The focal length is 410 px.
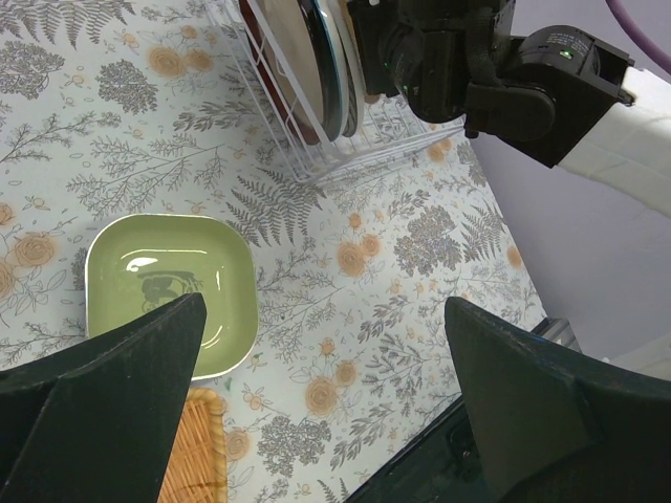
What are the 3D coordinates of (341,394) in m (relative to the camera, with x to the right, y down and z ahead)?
(0.016, 0.159, 0.469)

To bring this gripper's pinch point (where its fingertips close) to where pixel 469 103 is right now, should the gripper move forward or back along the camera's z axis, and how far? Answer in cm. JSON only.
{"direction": "forward", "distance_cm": 11.8}

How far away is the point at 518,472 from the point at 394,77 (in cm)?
29.0

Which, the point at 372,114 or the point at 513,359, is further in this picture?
the point at 372,114

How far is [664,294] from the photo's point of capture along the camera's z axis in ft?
2.084

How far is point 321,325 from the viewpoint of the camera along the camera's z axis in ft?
1.571

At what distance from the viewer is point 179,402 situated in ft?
0.415

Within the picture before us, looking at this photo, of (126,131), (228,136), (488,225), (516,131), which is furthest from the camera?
(488,225)

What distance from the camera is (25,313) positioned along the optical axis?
330 millimetres

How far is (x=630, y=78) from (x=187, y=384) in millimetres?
300

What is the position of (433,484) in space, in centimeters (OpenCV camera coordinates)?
(13.2, 28.4, 50.5)

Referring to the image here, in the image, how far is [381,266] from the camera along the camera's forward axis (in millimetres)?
553

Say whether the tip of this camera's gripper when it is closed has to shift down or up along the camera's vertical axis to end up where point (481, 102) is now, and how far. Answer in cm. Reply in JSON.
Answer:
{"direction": "up", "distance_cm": 11.6}

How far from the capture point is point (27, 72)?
37.8cm

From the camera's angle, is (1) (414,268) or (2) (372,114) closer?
(1) (414,268)

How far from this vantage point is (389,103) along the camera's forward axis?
656 mm

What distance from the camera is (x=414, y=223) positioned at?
0.613 m

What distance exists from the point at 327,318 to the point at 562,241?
0.491 m

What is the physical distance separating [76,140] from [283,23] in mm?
224

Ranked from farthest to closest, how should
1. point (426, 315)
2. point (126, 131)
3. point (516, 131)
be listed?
point (426, 315)
point (126, 131)
point (516, 131)

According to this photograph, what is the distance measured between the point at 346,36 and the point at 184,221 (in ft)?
0.732

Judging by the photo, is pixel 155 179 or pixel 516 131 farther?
pixel 155 179

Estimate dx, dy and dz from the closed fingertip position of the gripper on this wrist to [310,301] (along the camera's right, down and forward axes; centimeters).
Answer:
(-1.8, 3.5, 33.0)

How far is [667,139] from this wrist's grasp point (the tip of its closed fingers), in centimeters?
23.8

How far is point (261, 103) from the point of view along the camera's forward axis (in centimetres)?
51.5

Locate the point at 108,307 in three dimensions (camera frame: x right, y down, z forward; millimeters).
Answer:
(-185, 44, 345)

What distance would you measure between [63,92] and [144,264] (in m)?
0.187
